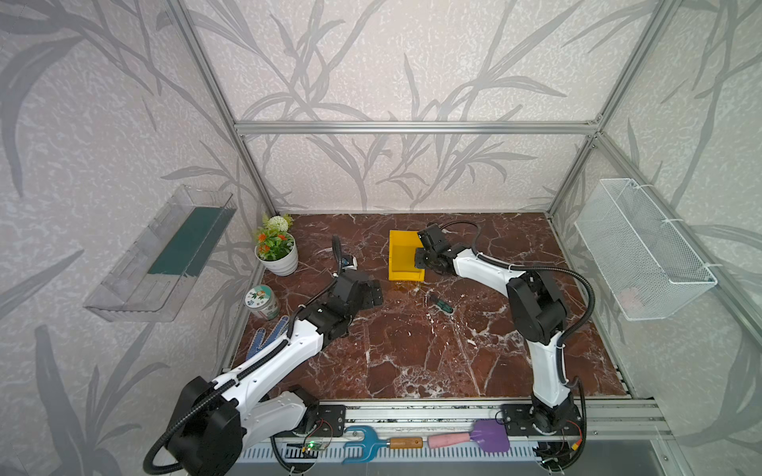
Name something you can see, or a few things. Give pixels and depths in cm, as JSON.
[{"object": "green black screwdriver", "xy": [445, 305], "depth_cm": 94.3}, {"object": "white wire mesh basket", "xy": [662, 280], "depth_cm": 61.6}, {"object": "blue garden fork wooden handle", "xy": [371, 444], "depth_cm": 70.2}, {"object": "aluminium base rail", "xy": [376, 427], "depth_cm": 74.9}, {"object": "purple trowel pink handle", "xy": [491, 435], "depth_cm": 72.8}]
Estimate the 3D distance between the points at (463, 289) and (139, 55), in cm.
104.4
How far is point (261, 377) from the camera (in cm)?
45.7
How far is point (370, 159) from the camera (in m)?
1.085
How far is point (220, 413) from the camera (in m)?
0.396
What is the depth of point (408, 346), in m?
0.885
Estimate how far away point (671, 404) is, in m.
0.742
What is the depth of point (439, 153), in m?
1.064
